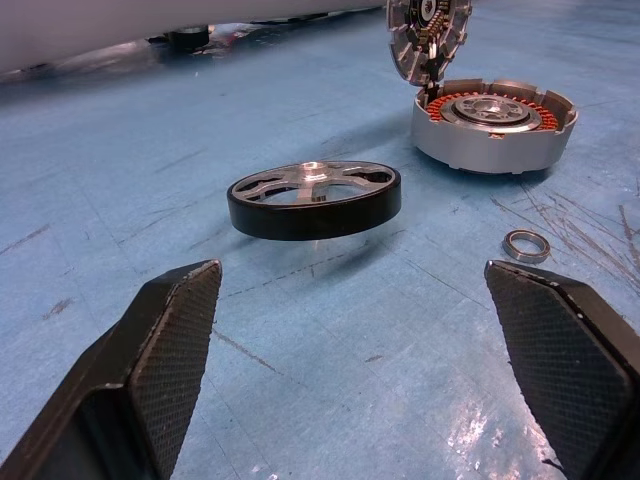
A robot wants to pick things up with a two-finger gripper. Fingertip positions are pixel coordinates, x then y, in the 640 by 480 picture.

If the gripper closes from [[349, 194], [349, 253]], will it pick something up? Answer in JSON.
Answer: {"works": false, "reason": "too_narrow"}

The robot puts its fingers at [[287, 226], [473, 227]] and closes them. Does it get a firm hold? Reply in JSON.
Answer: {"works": false, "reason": "finger_hits_object"}

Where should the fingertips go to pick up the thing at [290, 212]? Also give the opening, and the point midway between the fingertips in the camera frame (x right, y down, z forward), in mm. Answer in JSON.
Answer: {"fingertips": [[220, 235], [408, 237]], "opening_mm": 90, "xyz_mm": [-3, -3, 188]}

